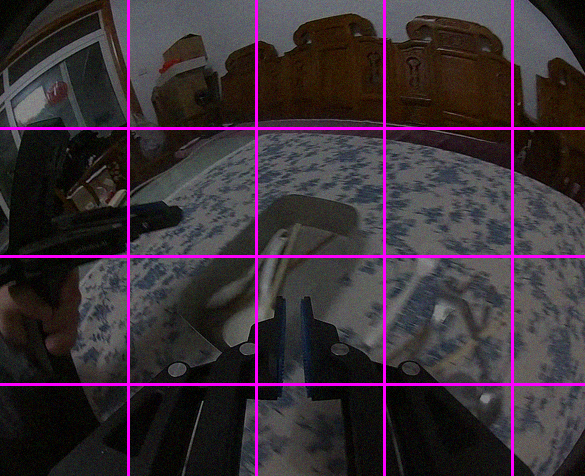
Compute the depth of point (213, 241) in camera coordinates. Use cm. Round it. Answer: Point (213, 241) sits 36 cm from the camera.
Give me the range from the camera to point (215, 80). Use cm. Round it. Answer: Point (215, 80) has a depth from the camera of 162 cm.
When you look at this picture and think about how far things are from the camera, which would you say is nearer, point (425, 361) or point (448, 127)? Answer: Between point (448, 127) and point (425, 361), the nearer to the camera turns out to be point (425, 361).
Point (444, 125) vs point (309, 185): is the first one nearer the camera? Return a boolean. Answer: False
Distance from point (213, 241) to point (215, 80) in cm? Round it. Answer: The estimated distance from point (213, 241) to point (215, 80) is 198 cm.
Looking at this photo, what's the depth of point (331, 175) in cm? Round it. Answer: The distance from the camera to point (331, 175) is 44 cm.
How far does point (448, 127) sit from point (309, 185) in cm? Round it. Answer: Measured point to point, point (309, 185) and point (448, 127) are 94 cm apart.
